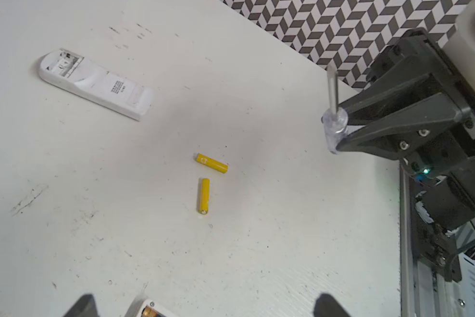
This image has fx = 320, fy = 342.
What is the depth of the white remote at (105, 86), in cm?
41.1
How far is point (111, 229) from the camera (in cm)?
32.9
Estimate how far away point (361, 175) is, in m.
0.532
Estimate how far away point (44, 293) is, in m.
0.274
